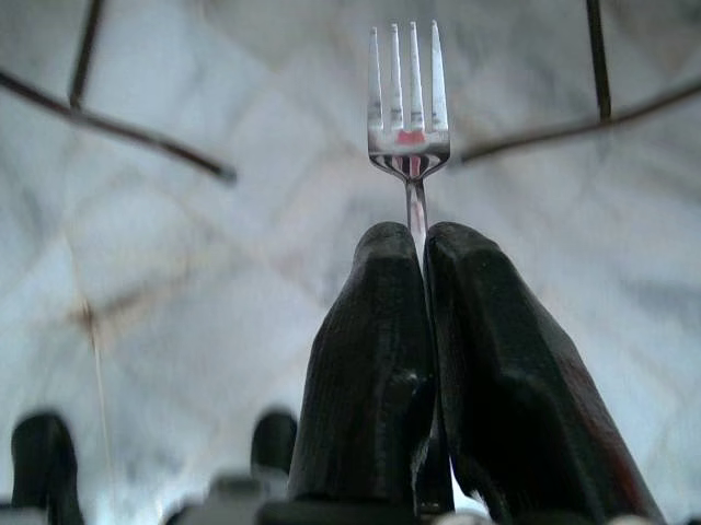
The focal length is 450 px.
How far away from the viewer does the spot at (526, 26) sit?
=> 35.3 in
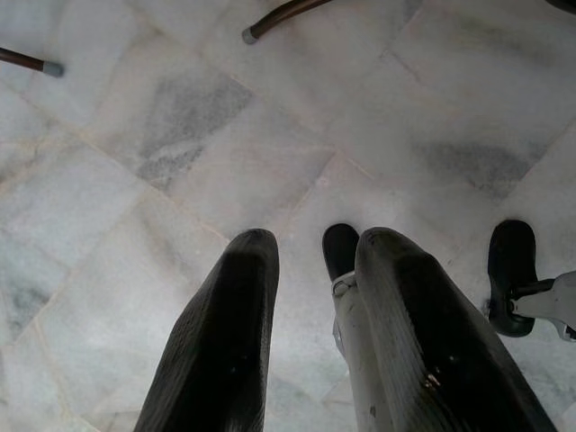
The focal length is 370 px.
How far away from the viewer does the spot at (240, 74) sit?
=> 26.8 in
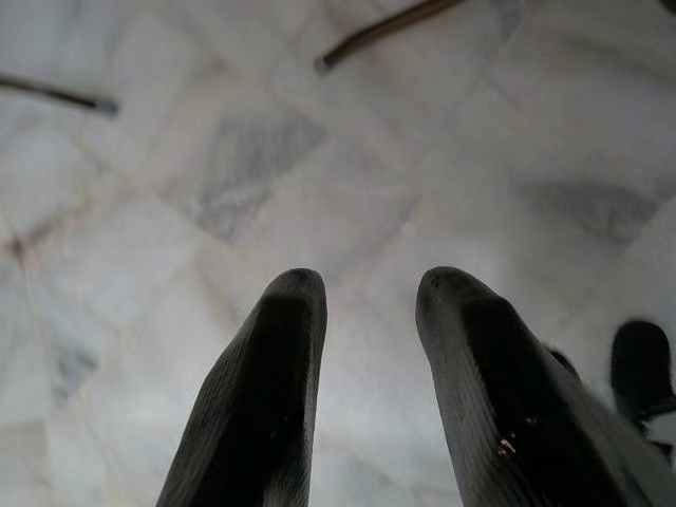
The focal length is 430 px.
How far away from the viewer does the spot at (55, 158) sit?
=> 32.3 in
